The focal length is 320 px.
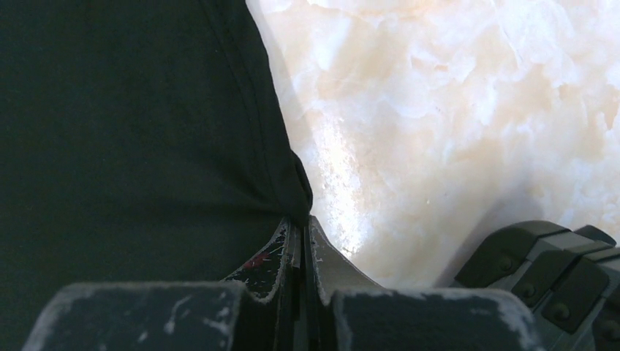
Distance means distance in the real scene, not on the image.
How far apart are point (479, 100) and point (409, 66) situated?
41 mm

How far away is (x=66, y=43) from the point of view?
5.06 inches

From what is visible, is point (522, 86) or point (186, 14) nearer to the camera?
point (186, 14)

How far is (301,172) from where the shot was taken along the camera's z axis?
150 millimetres

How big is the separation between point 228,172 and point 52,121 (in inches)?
3.04

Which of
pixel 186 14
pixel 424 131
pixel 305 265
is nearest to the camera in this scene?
pixel 305 265

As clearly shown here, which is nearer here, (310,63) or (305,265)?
(305,265)

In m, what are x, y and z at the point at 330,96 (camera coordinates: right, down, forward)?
(0.010, -0.038, 0.148)

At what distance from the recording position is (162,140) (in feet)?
0.46

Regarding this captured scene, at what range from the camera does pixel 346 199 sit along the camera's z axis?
15.8 centimetres

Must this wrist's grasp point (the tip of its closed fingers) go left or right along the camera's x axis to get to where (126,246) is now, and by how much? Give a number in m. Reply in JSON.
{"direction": "left", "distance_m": 0.082}

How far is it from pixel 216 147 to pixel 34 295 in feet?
0.36

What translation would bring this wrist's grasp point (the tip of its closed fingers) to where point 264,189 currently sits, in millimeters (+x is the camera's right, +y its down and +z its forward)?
(-18, -15, 0)

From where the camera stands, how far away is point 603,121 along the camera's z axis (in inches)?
6.66

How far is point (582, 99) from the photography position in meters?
0.17

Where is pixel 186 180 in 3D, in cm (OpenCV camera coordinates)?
(-5.7, 0.2, 14.4)

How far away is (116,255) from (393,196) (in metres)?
0.14

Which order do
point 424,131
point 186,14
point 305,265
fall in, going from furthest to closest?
point 424,131
point 186,14
point 305,265

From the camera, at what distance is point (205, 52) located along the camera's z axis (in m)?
0.14

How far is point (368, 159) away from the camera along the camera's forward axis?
15.5 cm

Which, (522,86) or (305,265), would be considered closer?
(305,265)

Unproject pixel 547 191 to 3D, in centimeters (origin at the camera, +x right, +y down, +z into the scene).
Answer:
(13.1, 0.8, 17.2)

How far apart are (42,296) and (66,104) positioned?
0.09 m

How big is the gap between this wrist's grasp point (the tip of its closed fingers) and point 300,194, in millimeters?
13

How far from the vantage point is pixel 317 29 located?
141 mm

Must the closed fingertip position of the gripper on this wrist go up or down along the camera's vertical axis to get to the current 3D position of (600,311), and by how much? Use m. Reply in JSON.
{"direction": "down", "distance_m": 0.023}

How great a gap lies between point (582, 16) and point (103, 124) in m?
0.23
